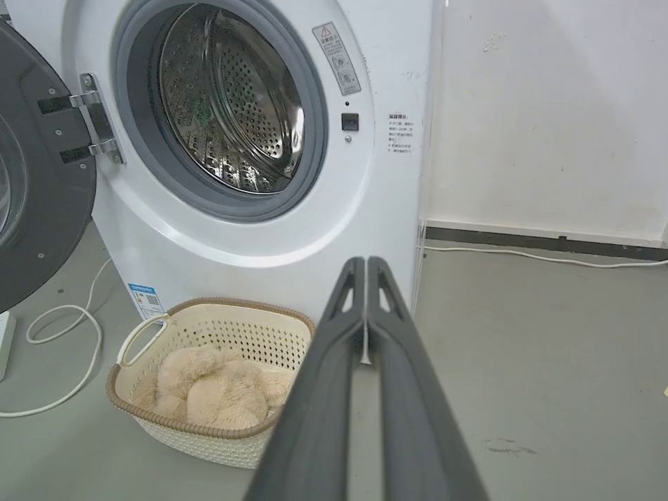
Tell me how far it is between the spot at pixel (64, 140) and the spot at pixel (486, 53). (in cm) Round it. ~86 centimetres
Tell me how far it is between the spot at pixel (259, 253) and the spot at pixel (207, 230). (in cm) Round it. ~10 centimetres
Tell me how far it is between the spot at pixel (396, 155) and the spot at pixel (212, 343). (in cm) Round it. ~53 centimetres
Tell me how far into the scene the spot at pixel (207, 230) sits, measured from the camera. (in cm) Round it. That's 62 centimetres.
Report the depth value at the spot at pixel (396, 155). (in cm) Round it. I'd say 42 centimetres.
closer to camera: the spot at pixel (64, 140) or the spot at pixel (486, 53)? the spot at pixel (64, 140)
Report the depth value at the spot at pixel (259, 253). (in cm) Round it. I'd estimate 61 centimetres.
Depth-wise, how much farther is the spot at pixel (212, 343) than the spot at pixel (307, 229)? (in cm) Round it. Just about 16 centimetres.
